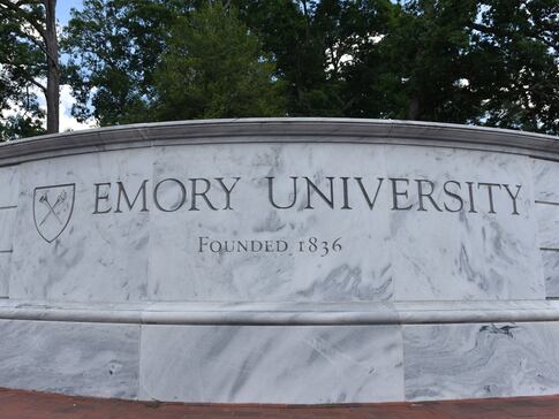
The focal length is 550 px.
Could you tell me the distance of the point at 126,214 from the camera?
5.41 meters

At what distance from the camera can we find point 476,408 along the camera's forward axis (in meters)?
4.74

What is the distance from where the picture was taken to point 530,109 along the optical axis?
19903 millimetres

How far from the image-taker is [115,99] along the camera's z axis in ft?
88.0

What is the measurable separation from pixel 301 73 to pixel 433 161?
20.2 m

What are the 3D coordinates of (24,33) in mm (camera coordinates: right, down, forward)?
(-9862, -6808, 20822)

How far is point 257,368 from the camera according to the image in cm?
487

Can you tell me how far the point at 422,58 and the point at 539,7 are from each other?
3.82 m

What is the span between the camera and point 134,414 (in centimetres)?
444

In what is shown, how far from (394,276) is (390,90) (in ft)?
58.1

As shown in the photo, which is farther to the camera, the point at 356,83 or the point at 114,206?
the point at 356,83

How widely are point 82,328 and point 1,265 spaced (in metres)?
1.46

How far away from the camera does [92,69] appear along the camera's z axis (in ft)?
89.7

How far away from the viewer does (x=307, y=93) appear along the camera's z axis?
2303 centimetres

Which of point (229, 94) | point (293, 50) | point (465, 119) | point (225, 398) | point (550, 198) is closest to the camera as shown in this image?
point (225, 398)

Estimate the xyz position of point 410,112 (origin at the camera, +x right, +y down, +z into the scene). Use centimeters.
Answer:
(485, -360, 2056)

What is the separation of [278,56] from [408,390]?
22156 mm

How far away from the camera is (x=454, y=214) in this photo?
555 cm

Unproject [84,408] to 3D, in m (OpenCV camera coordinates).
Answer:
(-1.67, 1.71, 4.62)

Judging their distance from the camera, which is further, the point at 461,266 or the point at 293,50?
the point at 293,50

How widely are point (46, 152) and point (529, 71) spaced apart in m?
17.2

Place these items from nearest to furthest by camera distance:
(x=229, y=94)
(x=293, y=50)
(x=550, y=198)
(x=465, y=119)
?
(x=550, y=198), (x=229, y=94), (x=465, y=119), (x=293, y=50)

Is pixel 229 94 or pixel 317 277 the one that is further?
pixel 229 94
